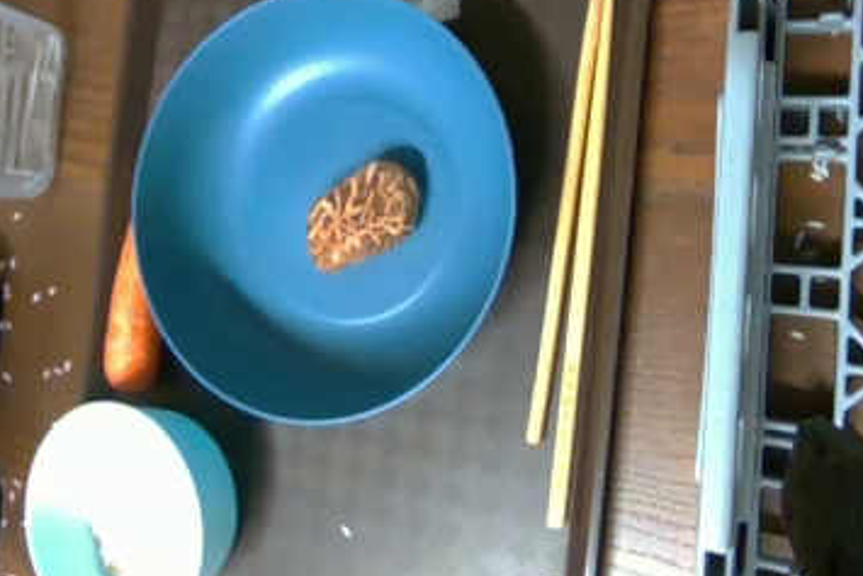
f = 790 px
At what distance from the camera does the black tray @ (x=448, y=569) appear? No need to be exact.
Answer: 367 mm.
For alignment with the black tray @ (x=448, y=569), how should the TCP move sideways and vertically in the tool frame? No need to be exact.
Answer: 23 mm to the right / 237 mm down.
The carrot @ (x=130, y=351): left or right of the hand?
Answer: Left.
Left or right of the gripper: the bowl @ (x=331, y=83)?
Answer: Left.
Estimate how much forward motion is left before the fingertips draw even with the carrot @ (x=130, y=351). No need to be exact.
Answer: 286 mm.
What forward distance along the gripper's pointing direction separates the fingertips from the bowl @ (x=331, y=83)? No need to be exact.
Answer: 327 mm.
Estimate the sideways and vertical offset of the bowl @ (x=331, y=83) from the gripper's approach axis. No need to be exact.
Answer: 36 mm to the left / 43 mm down.
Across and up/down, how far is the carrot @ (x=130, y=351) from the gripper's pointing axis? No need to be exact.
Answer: 148 mm to the left / 183 mm down.
